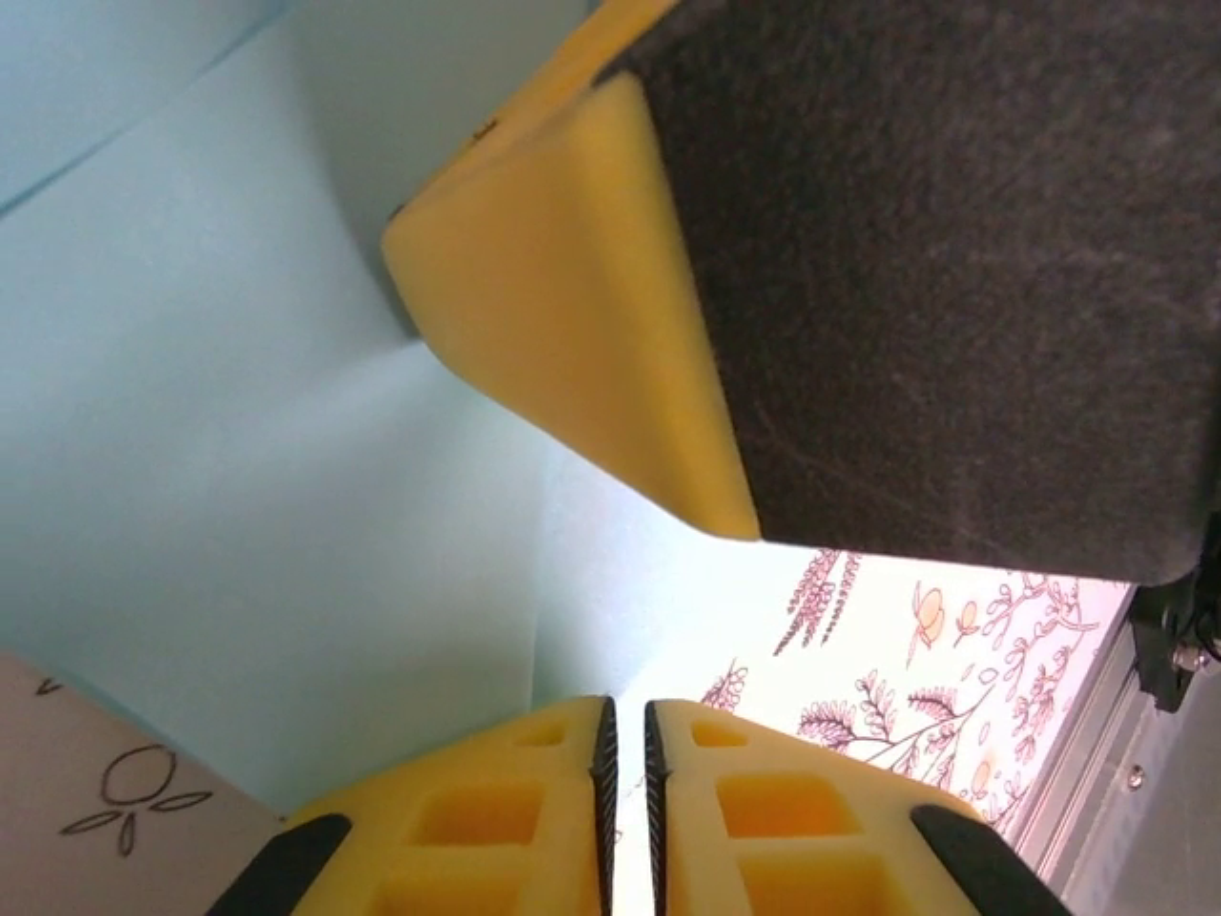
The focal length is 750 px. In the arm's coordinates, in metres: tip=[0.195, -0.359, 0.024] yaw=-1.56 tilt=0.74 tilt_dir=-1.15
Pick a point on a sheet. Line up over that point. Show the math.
Sheet: at (229, 420)
Spot straight below the gripper: (584, 702)
Gap right in the image ≈ -0.040 m
Gap up in the image ≈ 0.042 m
Image right, in the arm's axes = (cos(yaw), sin(yaw)) = (cos(-1.56), sin(-1.56)) = (0.011, -1.000)
Image up, in the arm's axes = (-sin(yaw), cos(yaw)) = (1.000, 0.011)
Move = gap right × image right + gap up × image up = -0.040 × (0.011, -1.000) + 0.042 × (1.000, 0.011) = (0.042, 0.040) m
Target = tip + move = (0.195, -0.359) + (0.042, 0.040) = (0.237, -0.319) m
Length of the move = √(0.042² + 0.040²) = 0.058 m
Already lined up (within 0.02 m)? 0.058 ≥ 0.02, so no
